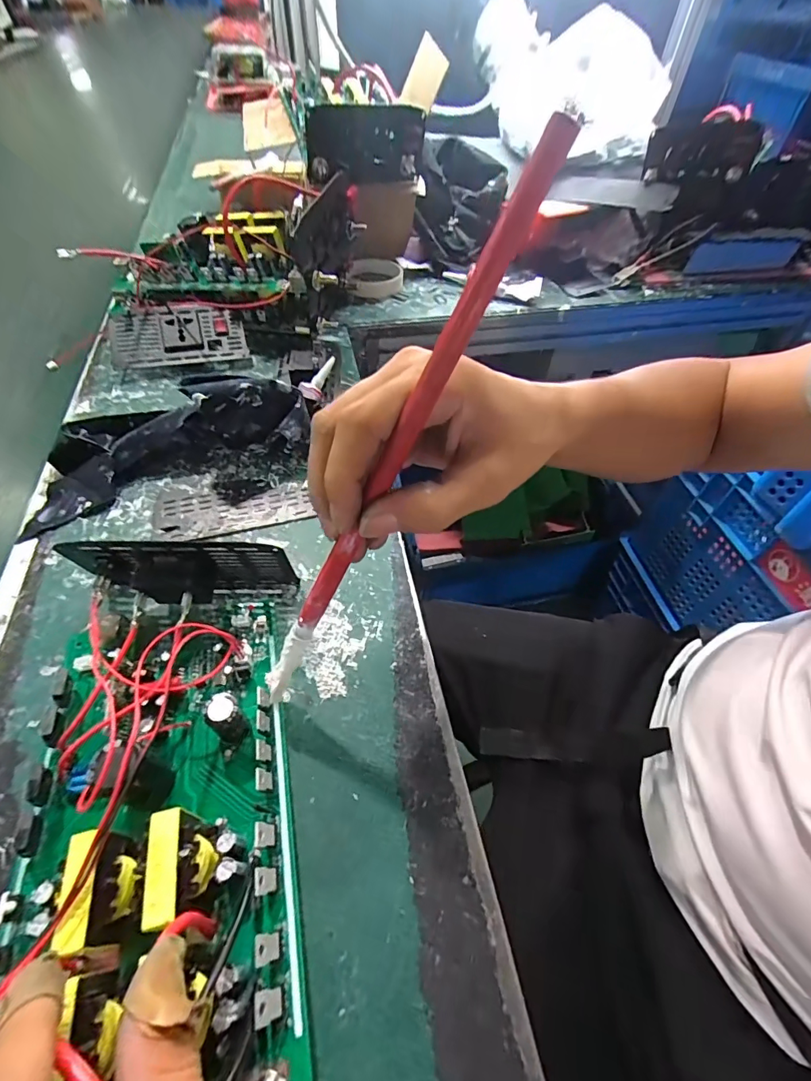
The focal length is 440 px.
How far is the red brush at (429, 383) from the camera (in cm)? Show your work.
Edge pixels: (570, 116), (273, 702)
Physical size across the line of sight ≈ 26.9 cm
Apparent size = √((570 − 273)² + (702 − 116)²) = 657 px
Depth = focal length × physical size ÷ apparent size = 440 × 26.9 ÷ 657 = 18.0 cm
